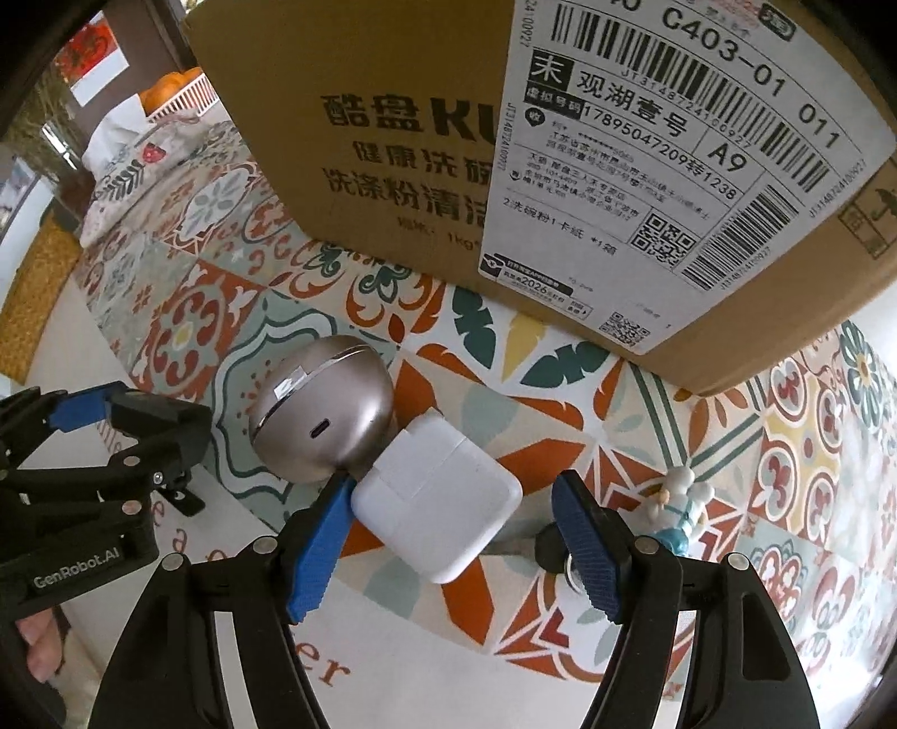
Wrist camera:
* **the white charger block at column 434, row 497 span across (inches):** 1.7
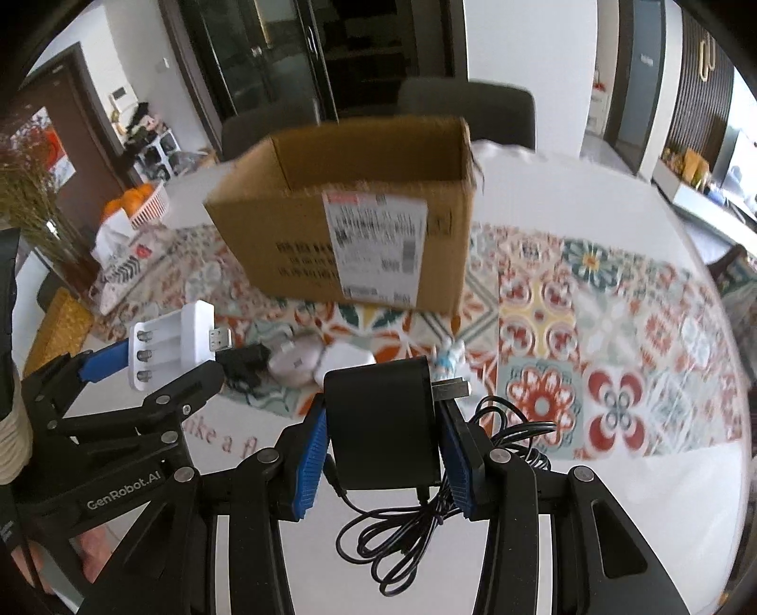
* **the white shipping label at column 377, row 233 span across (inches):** 3.0
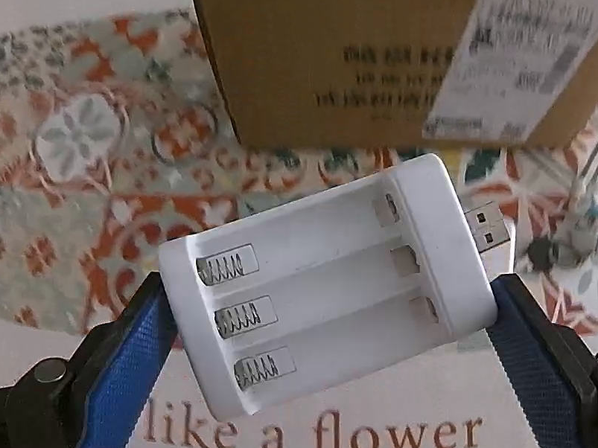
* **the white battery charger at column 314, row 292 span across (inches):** 1.9
